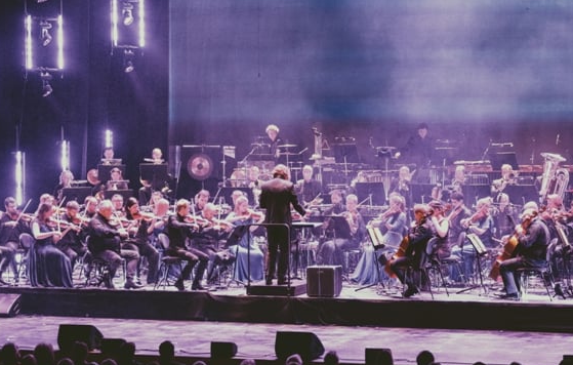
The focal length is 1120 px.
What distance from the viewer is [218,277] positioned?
15.2 m

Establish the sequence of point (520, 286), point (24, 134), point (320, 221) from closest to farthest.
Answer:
point (520, 286)
point (320, 221)
point (24, 134)

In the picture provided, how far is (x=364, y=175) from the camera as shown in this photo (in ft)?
56.7

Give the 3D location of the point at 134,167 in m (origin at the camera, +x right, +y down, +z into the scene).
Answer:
(-2.63, -0.26, 19.49)

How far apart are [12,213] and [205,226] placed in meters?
2.82

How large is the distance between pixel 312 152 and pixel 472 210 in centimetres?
410

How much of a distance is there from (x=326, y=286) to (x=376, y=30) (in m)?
8.05

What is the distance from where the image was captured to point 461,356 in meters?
10.8

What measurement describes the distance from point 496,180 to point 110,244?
222 inches

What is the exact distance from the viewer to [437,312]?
1299cm

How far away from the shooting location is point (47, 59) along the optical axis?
1913 cm

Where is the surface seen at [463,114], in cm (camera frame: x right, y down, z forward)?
(314, -121, 1980)

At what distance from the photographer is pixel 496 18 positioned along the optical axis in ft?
64.6

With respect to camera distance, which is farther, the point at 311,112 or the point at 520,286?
the point at 311,112

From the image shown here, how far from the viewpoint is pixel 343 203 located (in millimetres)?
16145

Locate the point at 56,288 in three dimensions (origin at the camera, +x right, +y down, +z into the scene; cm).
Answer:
(-301, 139, 1477)

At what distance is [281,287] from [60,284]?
3212 mm

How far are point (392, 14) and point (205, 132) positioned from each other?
403cm

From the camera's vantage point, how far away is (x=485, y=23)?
19751mm

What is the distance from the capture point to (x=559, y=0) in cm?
1934

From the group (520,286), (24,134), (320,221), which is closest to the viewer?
(520,286)

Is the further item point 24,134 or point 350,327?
point 24,134
